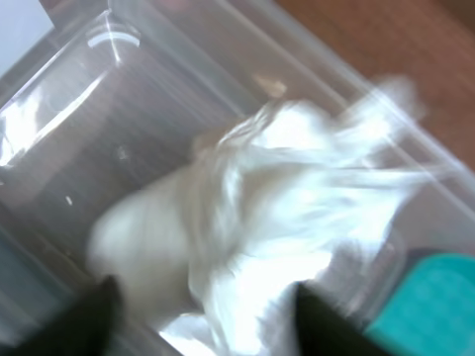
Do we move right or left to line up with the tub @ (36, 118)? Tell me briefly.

Left, I think.

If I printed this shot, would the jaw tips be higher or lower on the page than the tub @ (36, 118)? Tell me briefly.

The jaw tips are lower in the shot.

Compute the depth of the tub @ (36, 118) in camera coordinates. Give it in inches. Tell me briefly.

The depth is 9.2in.

